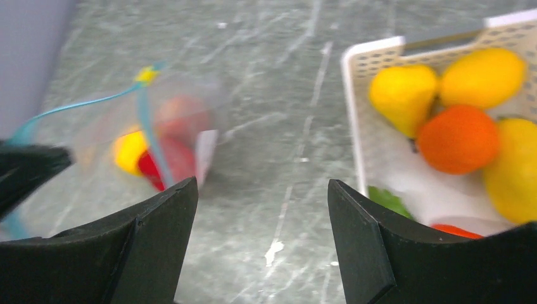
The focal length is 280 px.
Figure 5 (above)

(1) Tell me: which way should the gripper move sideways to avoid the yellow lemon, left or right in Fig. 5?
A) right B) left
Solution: B
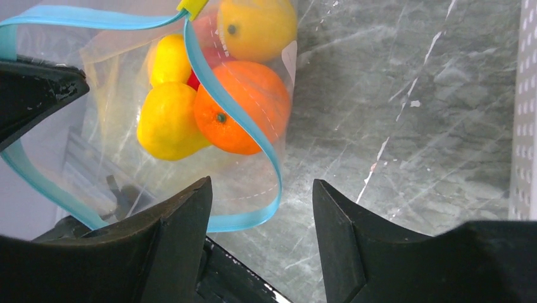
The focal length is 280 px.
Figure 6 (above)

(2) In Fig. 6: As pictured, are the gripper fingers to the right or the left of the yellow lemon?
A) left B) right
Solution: B
